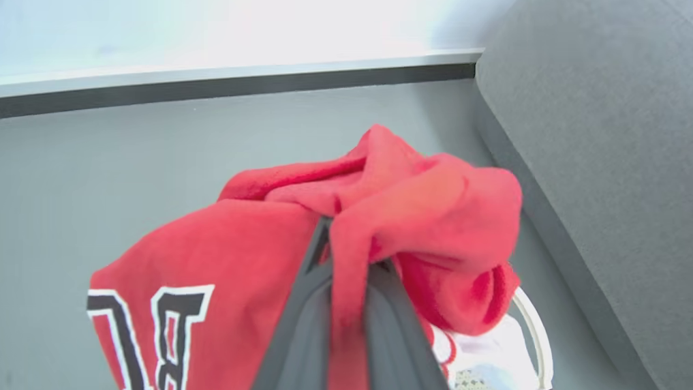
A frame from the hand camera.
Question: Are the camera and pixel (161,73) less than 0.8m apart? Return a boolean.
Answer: True

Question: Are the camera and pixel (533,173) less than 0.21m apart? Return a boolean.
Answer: False

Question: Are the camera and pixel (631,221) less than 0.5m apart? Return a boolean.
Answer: True

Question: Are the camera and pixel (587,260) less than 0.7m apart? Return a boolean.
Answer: True

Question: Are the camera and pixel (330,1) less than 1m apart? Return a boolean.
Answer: True

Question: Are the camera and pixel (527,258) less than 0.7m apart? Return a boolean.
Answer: True

